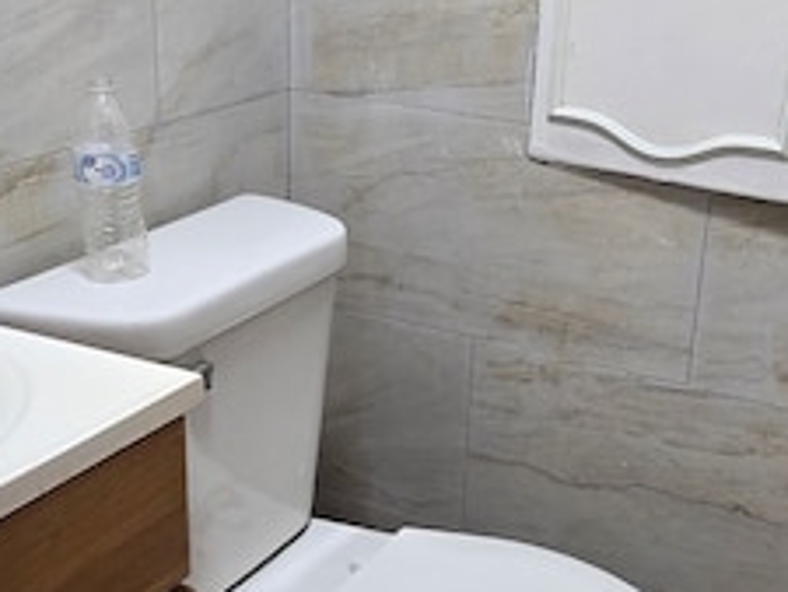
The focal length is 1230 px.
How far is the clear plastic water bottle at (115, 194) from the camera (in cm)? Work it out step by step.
Edge pixels: (101, 82), (117, 281)
Actual size: about 20.7 cm
Apparent size = sqrt((117 - 101)^2 + (281 - 82)^2) = 200 px
Depth = focal length * actual size / apparent size = 1230 * 20.7 / 200 = 127.3 cm
